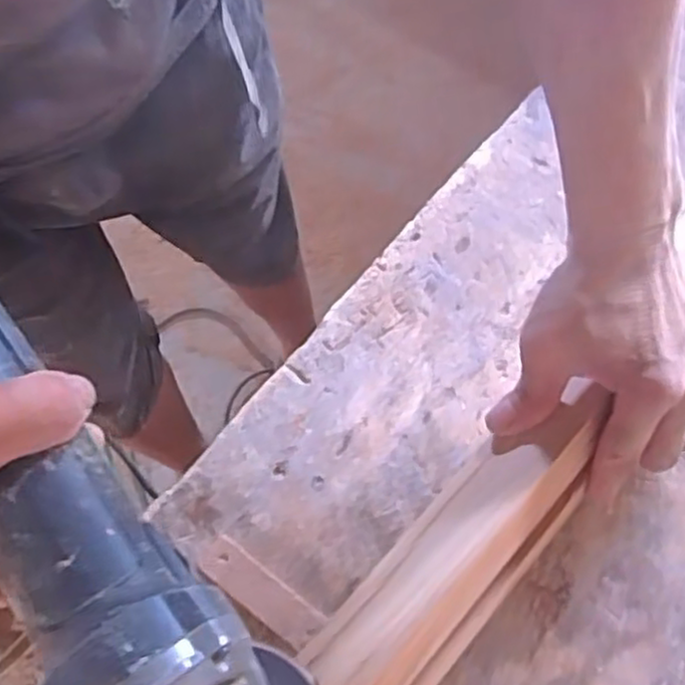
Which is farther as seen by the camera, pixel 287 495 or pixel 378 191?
pixel 378 191

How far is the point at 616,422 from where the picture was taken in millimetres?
354

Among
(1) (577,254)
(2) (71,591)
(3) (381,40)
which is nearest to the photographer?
(2) (71,591)

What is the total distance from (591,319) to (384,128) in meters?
1.168

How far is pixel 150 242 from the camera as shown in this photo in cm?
128.3

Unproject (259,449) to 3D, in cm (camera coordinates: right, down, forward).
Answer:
(-4.8, 6.4, 44.3)

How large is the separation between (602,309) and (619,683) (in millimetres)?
201

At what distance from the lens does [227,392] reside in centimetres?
121.1

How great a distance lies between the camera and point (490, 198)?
20.22 inches

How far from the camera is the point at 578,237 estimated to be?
349mm

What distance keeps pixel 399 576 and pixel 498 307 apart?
0.195 m

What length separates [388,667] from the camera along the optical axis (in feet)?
1.069

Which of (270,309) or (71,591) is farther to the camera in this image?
(270,309)

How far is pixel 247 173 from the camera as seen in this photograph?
670 millimetres

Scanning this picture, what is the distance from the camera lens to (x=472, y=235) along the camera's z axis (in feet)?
1.638

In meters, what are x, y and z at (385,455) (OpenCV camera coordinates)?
(0.028, 0.068, 0.434)

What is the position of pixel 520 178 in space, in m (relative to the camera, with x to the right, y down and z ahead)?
(0.131, -0.119, 0.517)

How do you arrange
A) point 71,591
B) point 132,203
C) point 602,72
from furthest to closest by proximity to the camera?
1. point 132,203
2. point 602,72
3. point 71,591

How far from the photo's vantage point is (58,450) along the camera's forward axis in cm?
29.6

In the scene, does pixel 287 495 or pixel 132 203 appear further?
pixel 132 203

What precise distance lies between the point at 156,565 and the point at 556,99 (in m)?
0.270

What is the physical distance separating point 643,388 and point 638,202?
0.292 feet

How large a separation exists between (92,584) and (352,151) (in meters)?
1.220
